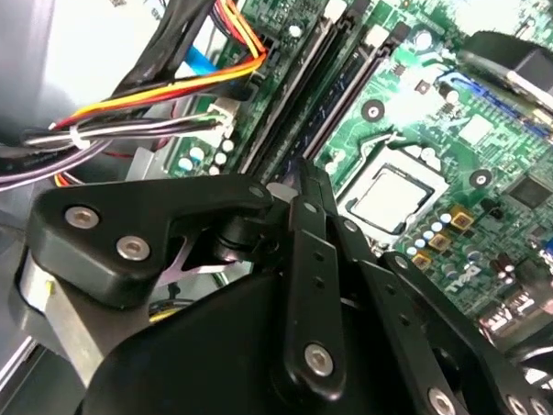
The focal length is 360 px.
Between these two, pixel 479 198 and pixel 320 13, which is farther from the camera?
pixel 479 198

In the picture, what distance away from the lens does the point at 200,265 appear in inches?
4.12

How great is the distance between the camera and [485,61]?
0.405ft

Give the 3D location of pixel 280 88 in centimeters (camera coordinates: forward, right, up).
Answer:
(17.7, 0.2, 5.8)

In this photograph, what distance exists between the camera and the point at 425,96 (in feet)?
0.59

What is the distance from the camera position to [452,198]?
0.21 m

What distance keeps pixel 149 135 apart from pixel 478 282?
0.23 meters

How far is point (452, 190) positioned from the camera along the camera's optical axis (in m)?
0.21

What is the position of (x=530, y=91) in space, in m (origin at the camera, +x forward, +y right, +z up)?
(0.110, 0.078, 0.036)

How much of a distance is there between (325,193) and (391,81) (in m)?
0.07

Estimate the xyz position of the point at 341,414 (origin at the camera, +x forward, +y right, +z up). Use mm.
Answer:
(63, 11, -36)

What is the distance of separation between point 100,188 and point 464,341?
98 mm

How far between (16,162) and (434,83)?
18.9cm

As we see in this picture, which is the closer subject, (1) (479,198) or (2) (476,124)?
(2) (476,124)

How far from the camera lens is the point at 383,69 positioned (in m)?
0.17

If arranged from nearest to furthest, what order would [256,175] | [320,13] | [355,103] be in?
[320,13]
[355,103]
[256,175]

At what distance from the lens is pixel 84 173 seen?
0.760 ft

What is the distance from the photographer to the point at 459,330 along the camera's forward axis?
0.317 feet

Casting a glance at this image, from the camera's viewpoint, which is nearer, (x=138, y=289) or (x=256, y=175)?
(x=138, y=289)

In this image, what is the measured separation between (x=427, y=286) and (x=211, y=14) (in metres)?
0.12

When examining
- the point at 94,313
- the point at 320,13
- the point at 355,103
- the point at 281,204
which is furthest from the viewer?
the point at 355,103

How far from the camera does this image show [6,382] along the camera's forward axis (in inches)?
6.87

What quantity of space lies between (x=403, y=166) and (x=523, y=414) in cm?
13.8
